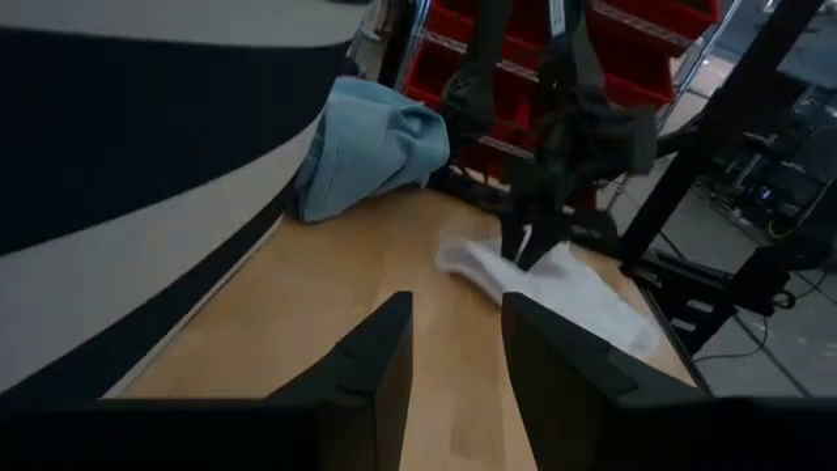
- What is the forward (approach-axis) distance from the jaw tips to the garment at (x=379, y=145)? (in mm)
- About 415 millimeters
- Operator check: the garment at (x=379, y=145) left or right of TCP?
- Left
